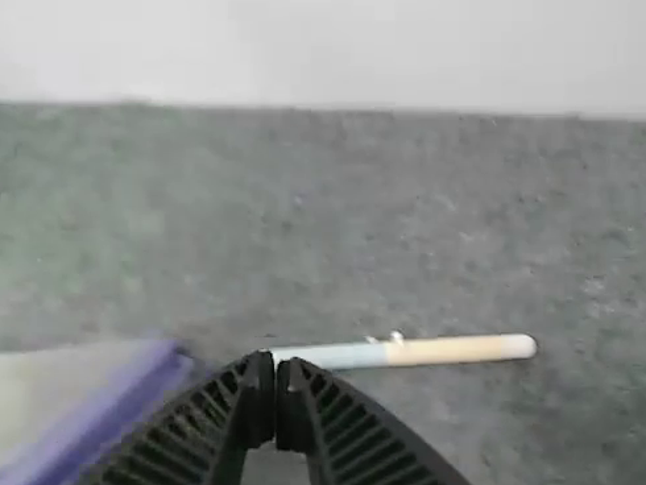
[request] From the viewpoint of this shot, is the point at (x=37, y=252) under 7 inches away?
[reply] no
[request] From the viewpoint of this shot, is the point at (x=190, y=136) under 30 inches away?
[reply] yes
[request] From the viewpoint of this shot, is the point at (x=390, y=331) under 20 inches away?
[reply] yes
